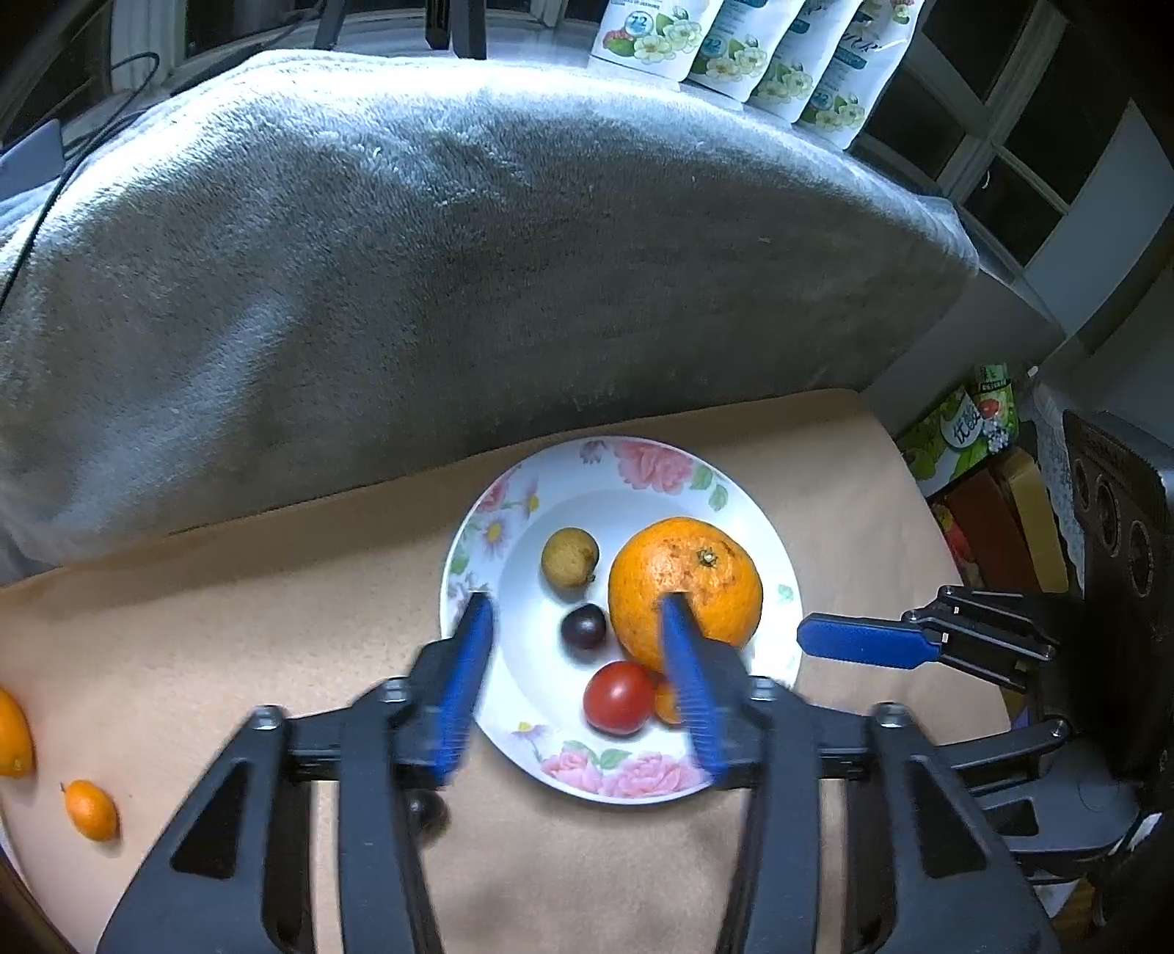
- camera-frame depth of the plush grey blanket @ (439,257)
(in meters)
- About 0.113m
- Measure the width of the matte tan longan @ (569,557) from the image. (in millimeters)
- About 27mm
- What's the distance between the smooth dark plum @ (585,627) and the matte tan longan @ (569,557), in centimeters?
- About 3.2cm
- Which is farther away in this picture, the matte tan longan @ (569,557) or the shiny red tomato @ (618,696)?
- The matte tan longan
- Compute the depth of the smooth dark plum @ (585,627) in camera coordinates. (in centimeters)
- About 19.0cm
